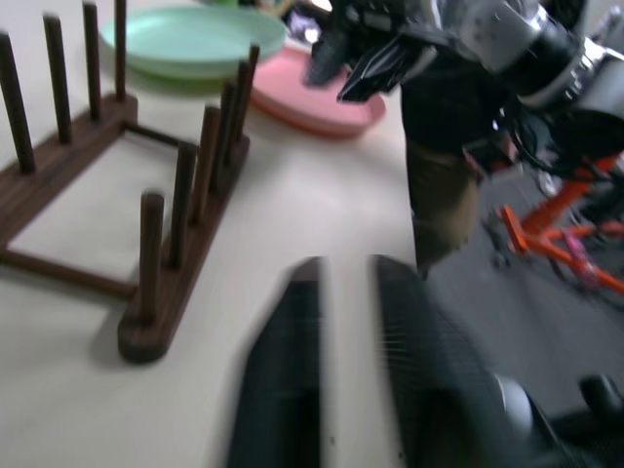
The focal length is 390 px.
which is nearer, point (493, 69) or point (123, 304)
(a) point (493, 69) (b) point (123, 304)
(b) point (123, 304)
which is nearer, point (545, 91) or point (45, 289)
(a) point (545, 91) (b) point (45, 289)
(b) point (45, 289)
which is nearer, point (335, 172) or point (101, 347)
(a) point (335, 172) (b) point (101, 347)
(b) point (101, 347)
Give the depth of point (316, 203) relative to the camera.
(a) 17 cm (b) 33 cm
(b) 33 cm
